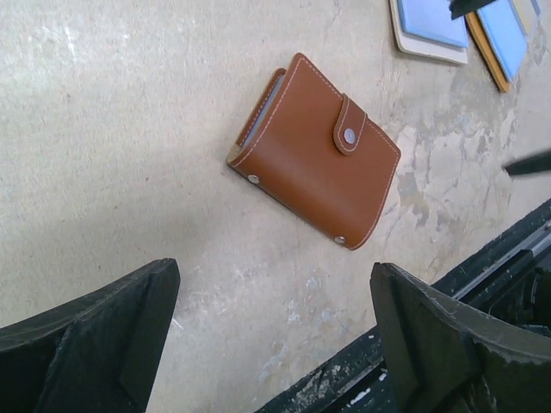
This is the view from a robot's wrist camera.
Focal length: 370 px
- Where along the depth axis is the spot at pixel (371, 123), counting from the camera (metres)?
- 0.239m
- which of the spot at pixel (125, 55) and the spot at pixel (405, 184) does the camera see from farther away
- the spot at pixel (405, 184)
- Straight-line distance, the spot at pixel (405, 184) to the spot at pixel (139, 138) (metres)?
- 0.200m
- please estimate depth for the spot at pixel (453, 162)
I need it in metres.
- 0.328m
- Can you estimate how far the spot at pixel (81, 249) is from the spot at pixel (453, 162) (metres)?
- 0.302m
- How far away does the spot at pixel (173, 181) sit from the point where this was shot (metres)?
- 0.190m
- How far from the camera would you say the spot at pixel (139, 138) is (metres)?
- 0.182m
